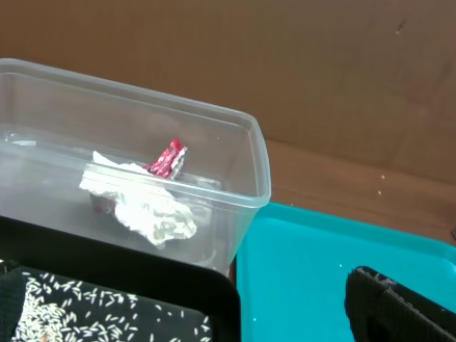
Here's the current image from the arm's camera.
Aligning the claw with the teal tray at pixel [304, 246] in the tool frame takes 5.2 inches right and 7.1 inches down.
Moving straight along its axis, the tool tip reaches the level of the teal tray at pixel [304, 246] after 9.0 inches.
